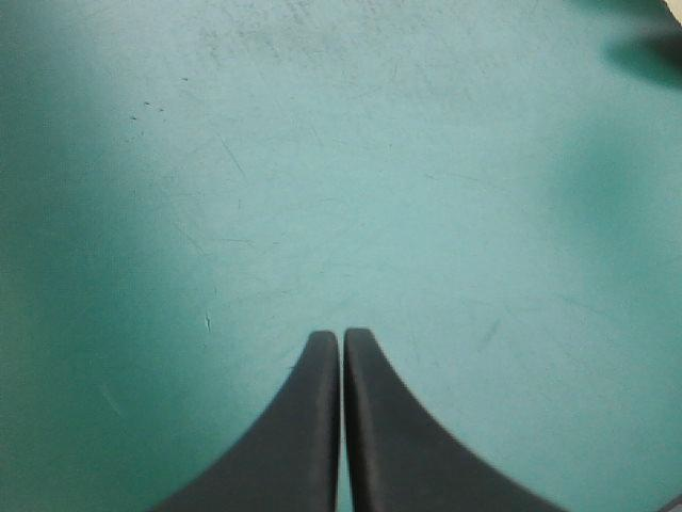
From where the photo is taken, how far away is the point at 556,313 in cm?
27.5

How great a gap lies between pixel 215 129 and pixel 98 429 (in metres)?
0.171

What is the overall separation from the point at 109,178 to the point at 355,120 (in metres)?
0.146

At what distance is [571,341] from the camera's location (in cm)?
26.8

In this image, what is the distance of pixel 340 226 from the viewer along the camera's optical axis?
0.290 metres

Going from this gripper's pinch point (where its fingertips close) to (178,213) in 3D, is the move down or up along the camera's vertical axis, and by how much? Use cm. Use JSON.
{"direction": "up", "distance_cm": 4.0}

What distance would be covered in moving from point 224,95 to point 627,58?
275mm

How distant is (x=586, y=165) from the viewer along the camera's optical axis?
32.1 cm

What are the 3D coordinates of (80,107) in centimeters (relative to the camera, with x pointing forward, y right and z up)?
(31.5, -15.2, 7.3)

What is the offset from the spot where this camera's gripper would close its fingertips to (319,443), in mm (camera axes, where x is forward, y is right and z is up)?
(-46, -4, 2)

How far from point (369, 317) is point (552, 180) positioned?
14.2 cm

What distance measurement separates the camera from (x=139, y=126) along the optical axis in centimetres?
31.1

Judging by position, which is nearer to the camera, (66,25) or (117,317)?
(117,317)

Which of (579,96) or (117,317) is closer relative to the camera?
(117,317)

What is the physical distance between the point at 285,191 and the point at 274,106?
0.062 meters

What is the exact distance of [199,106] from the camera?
0.322 m

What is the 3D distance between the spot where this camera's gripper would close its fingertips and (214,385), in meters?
0.145

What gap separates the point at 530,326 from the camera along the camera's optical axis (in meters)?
0.270

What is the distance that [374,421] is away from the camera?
3.12 inches

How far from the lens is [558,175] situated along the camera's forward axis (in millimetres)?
316

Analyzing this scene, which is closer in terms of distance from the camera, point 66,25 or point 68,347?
point 68,347

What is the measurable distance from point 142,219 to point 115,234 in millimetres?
15

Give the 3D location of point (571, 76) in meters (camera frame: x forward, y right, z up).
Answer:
(0.355, 0.157, 0.102)

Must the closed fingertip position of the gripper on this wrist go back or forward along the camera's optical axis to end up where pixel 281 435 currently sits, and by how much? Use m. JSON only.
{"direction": "back", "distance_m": 0.044}

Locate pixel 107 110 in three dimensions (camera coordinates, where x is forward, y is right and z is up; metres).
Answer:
(0.315, -0.136, 0.071)
